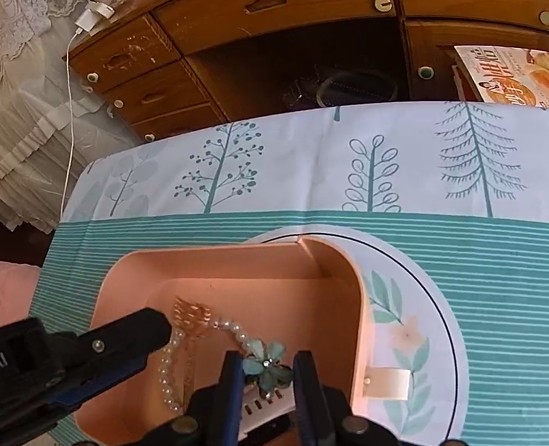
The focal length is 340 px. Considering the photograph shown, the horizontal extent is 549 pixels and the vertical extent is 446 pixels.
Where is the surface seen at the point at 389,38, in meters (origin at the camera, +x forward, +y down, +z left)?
(0.648, -0.431, -0.259)

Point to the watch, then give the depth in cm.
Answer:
(259,411), 12.5 cm

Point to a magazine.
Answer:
(532, 83)

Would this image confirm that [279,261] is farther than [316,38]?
No

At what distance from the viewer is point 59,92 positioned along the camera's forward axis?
2.750 feet

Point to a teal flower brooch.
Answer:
(265, 367)

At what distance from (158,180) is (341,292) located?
0.217 m

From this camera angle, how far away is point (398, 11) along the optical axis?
20.25 inches

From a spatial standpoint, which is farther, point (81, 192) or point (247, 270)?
point (81, 192)

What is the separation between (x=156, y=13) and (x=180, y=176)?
0.560 m

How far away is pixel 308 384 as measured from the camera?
0.093 metres

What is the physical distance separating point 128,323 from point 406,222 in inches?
6.63

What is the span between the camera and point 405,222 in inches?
7.90

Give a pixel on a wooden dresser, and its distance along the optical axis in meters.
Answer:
[320, 8], 0.548 meters

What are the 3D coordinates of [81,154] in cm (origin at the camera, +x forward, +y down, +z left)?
(97.3, -25.4, 64.0)

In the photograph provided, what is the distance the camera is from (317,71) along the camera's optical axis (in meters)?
0.972

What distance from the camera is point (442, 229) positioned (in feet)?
0.619

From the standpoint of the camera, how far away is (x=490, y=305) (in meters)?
0.155

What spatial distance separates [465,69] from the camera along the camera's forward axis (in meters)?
0.385

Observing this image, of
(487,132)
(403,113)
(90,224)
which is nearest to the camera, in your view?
(487,132)

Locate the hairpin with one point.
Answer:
(191, 318)

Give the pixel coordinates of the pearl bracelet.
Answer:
(164, 380)

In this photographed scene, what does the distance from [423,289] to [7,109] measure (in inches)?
48.43
